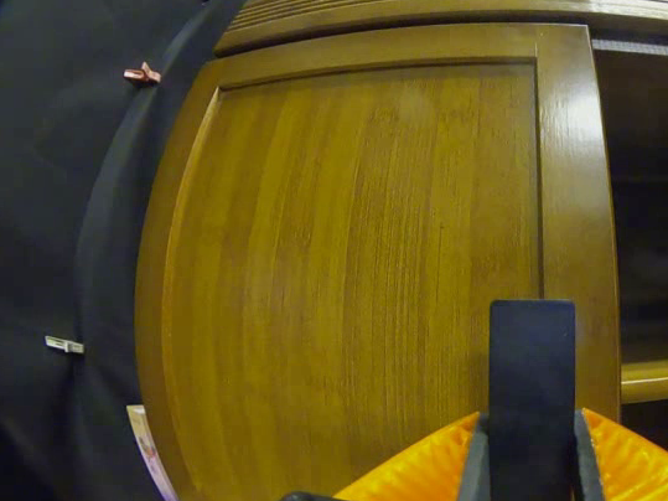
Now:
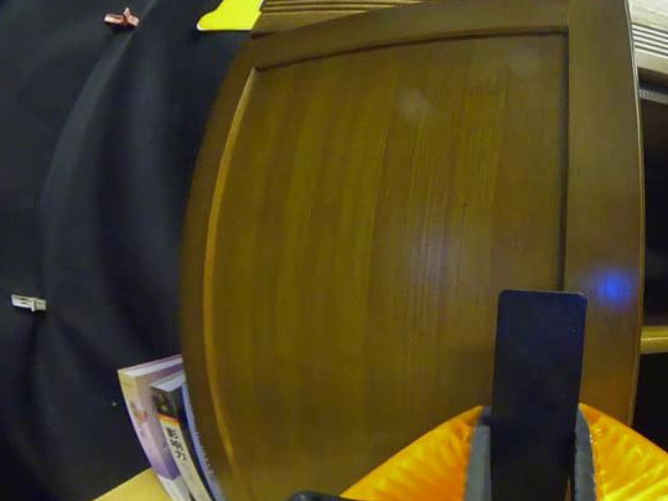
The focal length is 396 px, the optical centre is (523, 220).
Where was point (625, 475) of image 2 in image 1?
on the gripper
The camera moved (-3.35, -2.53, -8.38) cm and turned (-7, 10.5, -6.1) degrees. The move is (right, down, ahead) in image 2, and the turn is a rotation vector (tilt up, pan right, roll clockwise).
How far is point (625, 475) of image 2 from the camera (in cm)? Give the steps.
In image 1: it moves with the camera, so can't triangulate
Depth ≈ 8.5 cm
